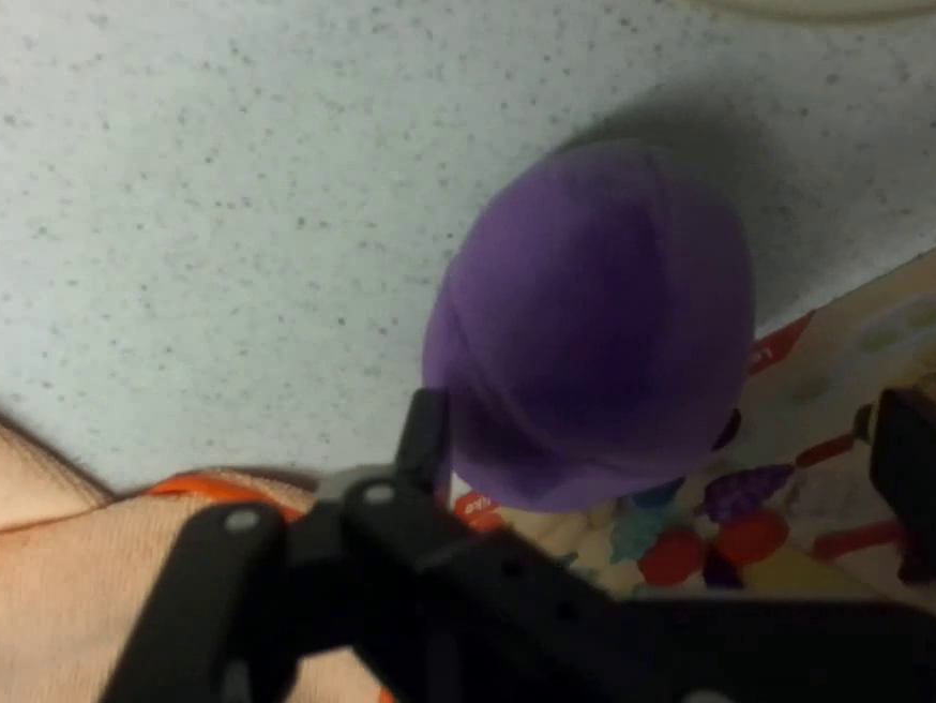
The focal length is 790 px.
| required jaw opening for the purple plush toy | 6.9 cm |
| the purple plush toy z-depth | 14.2 cm |
